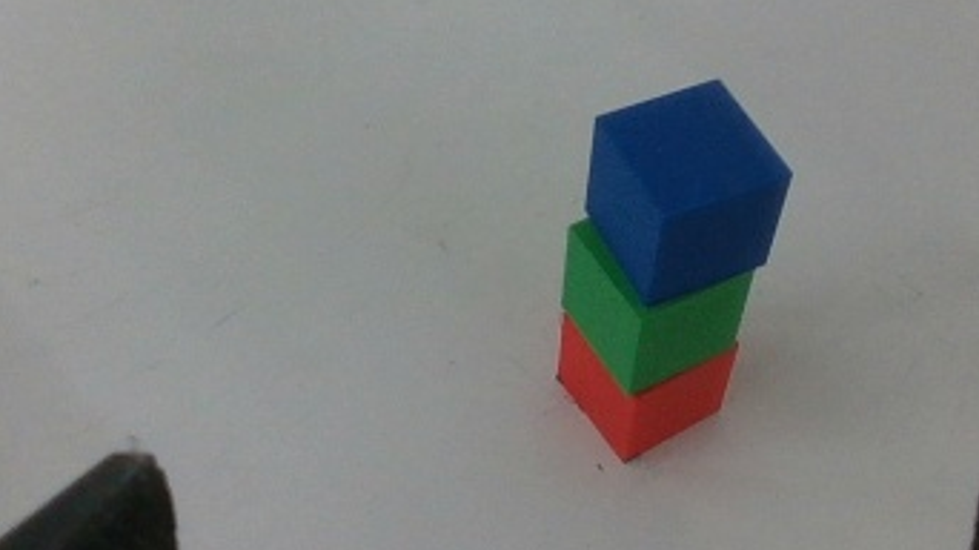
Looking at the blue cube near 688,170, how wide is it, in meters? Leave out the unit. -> 0.071
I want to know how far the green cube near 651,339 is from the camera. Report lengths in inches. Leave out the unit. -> 18.5
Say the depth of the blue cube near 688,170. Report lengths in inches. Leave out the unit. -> 16.7
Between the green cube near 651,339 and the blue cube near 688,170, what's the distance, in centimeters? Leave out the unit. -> 7.5
